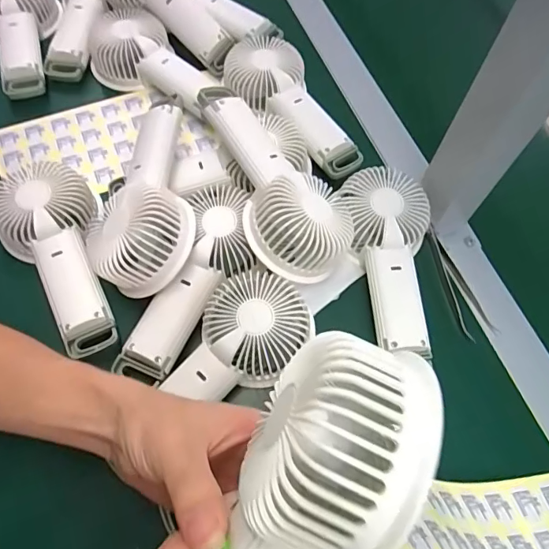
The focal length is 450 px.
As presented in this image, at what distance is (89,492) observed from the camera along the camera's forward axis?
1.031 feet

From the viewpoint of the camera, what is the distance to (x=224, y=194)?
1.245 ft

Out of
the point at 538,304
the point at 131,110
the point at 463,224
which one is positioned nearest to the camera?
the point at 463,224

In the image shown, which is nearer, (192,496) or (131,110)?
(192,496)

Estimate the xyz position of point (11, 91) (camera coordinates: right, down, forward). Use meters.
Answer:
(-0.263, -0.183, 0.450)

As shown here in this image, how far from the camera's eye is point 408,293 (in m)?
0.360

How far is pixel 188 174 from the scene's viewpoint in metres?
0.400

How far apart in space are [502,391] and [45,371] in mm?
336

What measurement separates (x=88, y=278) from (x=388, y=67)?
1158 mm

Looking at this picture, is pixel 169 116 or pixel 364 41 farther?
pixel 364 41

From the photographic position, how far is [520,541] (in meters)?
0.289

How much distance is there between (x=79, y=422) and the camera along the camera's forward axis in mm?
270

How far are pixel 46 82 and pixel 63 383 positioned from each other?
35.1 centimetres

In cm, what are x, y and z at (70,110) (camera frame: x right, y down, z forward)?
(-21.0, -16.9, 46.1)

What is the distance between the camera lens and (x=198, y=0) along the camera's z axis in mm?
504

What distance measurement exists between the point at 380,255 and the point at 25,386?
0.899 ft

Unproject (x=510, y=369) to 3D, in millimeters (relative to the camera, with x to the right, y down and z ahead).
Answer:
(190, 77, 361)

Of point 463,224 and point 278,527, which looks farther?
point 463,224

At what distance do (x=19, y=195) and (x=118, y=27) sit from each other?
0.709 feet

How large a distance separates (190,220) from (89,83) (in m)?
0.240

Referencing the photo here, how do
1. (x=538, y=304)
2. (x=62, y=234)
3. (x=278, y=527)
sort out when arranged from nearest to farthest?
(x=278, y=527) → (x=62, y=234) → (x=538, y=304)

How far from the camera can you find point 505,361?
1.189 feet

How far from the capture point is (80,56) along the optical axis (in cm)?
46.7
